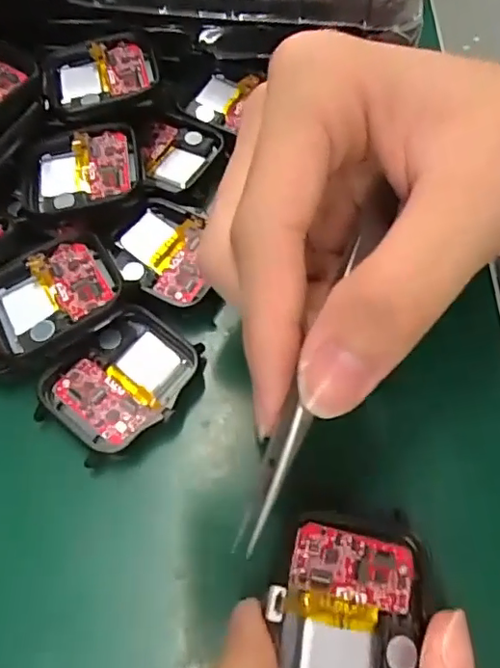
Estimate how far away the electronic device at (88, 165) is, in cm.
20.5
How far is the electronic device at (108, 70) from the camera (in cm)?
21.8
